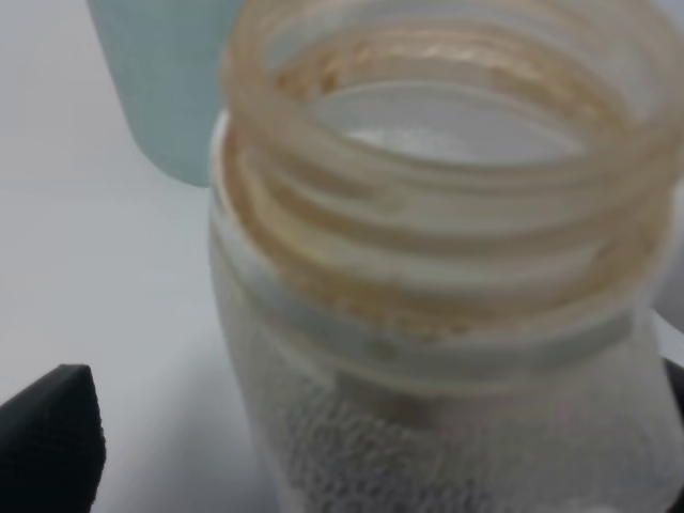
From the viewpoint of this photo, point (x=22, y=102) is 0.249 m away.
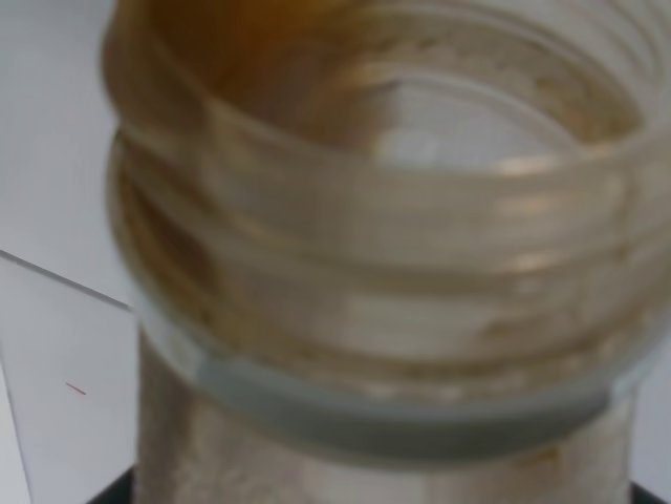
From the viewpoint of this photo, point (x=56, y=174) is 0.238 m away.
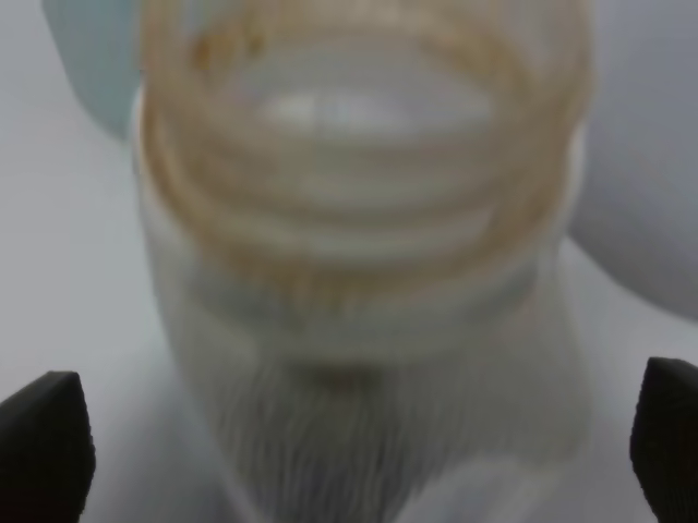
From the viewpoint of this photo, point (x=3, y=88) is 0.240 m away.
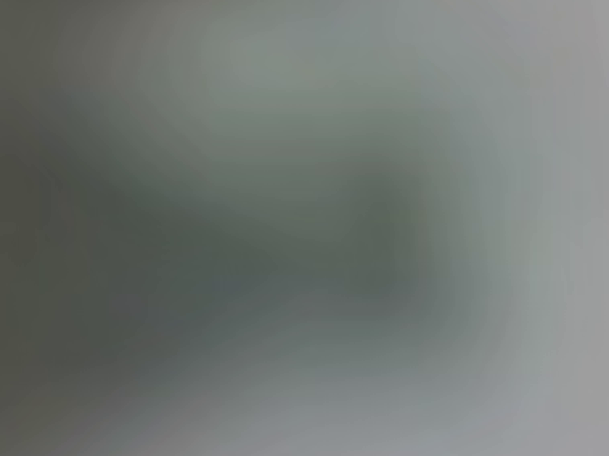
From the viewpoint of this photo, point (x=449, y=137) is 0.197 m away.
